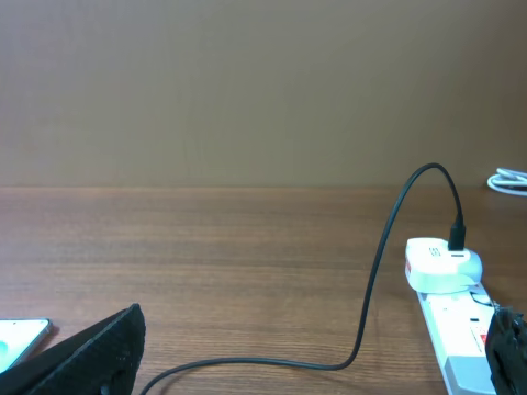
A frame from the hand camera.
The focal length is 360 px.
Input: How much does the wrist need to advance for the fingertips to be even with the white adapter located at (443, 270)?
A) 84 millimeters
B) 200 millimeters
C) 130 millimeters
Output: B
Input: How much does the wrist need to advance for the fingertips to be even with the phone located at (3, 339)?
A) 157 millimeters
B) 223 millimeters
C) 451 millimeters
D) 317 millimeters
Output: A
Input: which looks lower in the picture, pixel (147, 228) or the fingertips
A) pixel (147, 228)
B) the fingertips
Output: B
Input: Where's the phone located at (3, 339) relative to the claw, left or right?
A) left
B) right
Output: A
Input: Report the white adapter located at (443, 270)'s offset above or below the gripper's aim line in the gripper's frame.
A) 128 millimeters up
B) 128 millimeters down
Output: B
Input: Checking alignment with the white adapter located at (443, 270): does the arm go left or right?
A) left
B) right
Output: B
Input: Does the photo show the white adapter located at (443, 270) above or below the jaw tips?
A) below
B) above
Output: B
